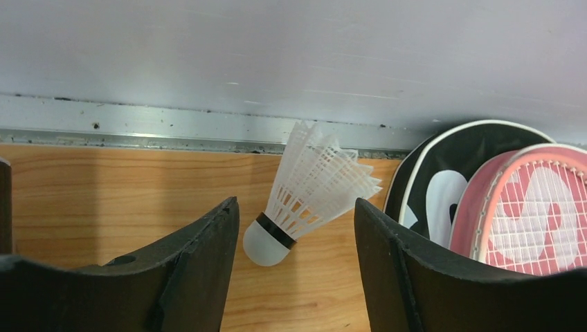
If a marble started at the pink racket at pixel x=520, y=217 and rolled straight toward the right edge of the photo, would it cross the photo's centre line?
no
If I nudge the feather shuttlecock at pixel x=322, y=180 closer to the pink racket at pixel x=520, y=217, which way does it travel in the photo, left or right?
right
